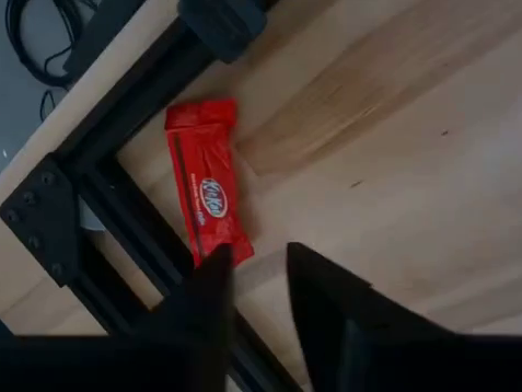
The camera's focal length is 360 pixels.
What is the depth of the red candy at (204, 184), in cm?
17.4
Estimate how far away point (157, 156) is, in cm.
18.7
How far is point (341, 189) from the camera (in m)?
0.167
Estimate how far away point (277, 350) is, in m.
0.212
